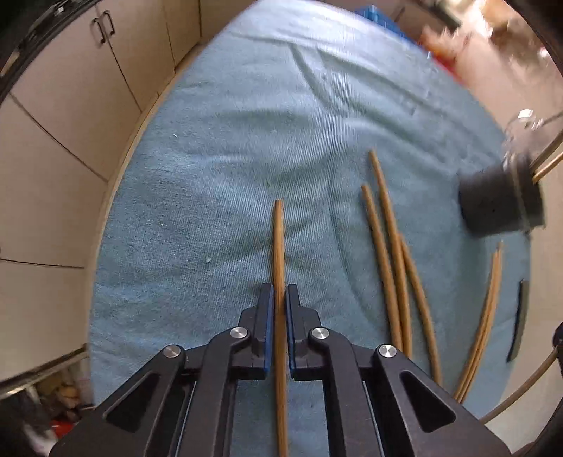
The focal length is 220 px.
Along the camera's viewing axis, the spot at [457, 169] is 18.2 centimeters out.
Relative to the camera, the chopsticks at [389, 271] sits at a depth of 13.6 centimeters.
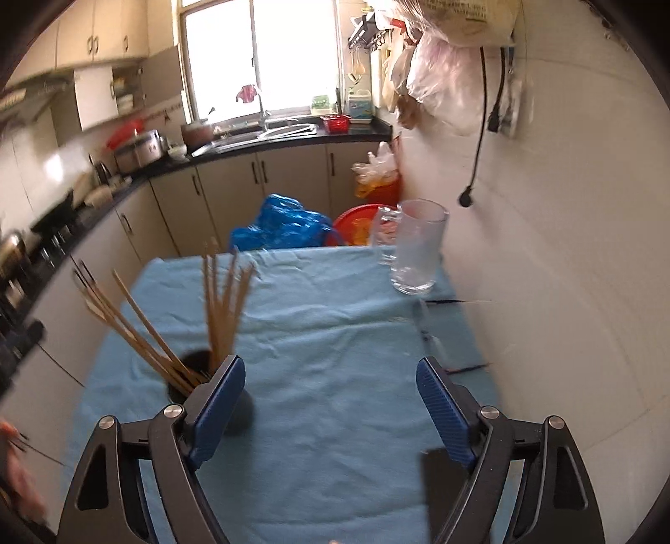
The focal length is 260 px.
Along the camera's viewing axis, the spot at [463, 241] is 60.5 centimeters out.
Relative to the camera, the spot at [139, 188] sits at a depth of 108.9 centimeters.
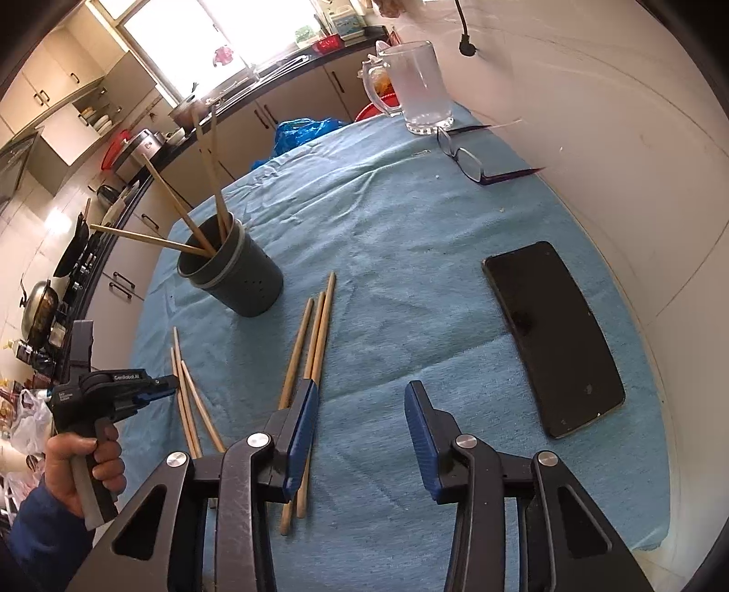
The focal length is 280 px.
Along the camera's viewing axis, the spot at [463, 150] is 27.3 centimeters out.
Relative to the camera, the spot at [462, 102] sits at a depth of 58.8 centimeters.
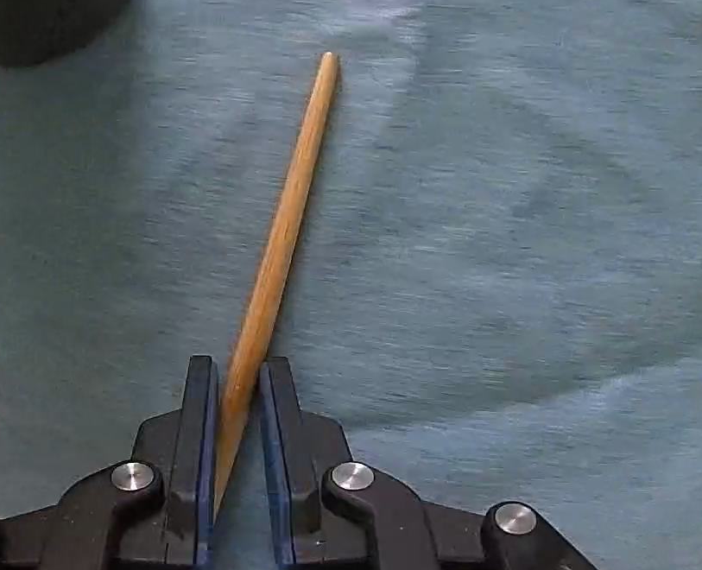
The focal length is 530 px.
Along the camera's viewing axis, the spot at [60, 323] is 12.9 centimeters out.
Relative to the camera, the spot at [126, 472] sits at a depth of 7.5 centimeters.
